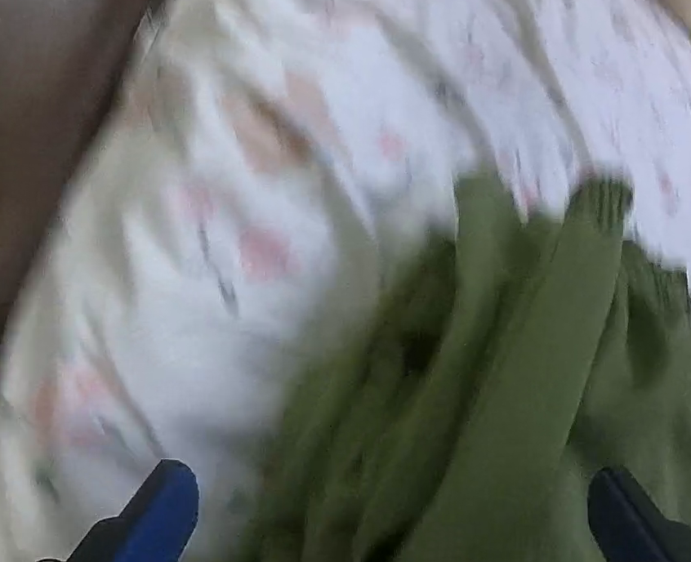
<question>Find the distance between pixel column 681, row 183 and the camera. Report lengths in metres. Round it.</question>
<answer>Roughly 0.36m</answer>
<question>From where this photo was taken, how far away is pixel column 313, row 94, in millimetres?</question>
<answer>Roughly 178mm</answer>
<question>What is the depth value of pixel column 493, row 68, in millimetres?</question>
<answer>Roughly 252mm</answer>
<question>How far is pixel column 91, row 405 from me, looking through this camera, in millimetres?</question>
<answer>Roughly 117mm</answer>
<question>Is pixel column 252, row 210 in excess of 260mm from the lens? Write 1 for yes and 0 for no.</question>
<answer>0</answer>
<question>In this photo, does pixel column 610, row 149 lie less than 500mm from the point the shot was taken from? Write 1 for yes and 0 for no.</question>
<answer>1</answer>
